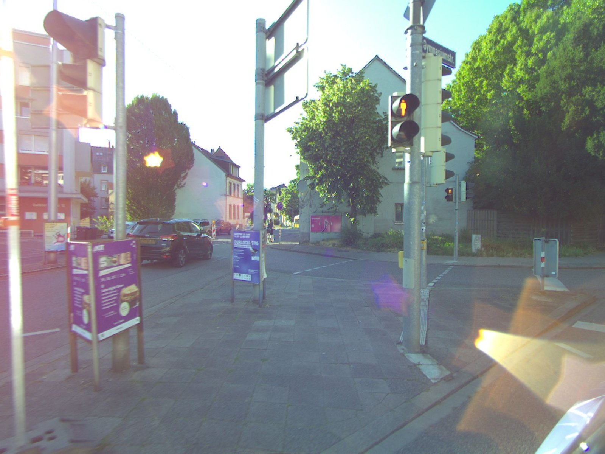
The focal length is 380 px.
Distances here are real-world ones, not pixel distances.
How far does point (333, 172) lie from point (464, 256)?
7381mm

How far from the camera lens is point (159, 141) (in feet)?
137

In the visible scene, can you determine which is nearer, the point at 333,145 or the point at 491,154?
the point at 333,145

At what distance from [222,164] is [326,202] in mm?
32967

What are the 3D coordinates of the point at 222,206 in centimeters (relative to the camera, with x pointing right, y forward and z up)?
(-1090, 5050, 270)

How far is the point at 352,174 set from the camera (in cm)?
2200

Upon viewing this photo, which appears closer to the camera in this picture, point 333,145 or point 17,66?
point 17,66

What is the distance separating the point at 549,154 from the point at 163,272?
18981 mm

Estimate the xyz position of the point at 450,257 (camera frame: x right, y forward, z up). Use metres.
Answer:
(5.93, 15.58, -1.19)

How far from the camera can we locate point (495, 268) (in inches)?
514

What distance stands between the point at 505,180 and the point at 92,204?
63.0 meters

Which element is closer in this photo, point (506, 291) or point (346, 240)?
point (506, 291)

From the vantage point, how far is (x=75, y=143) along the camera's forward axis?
3642cm

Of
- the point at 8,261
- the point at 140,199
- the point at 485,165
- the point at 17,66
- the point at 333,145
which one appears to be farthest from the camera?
the point at 140,199

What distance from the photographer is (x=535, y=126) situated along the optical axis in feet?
65.5

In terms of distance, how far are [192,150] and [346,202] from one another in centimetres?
3277

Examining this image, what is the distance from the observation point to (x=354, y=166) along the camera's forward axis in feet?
64.6

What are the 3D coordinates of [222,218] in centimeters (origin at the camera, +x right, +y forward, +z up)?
(-1092, 5052, 113)

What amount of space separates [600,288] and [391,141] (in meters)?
7.81

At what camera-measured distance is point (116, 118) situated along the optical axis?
3.58 metres

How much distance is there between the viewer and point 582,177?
18578 mm

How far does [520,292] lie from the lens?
767 cm

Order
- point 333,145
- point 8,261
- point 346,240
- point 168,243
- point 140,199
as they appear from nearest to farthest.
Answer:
1. point 168,243
2. point 8,261
3. point 333,145
4. point 346,240
5. point 140,199
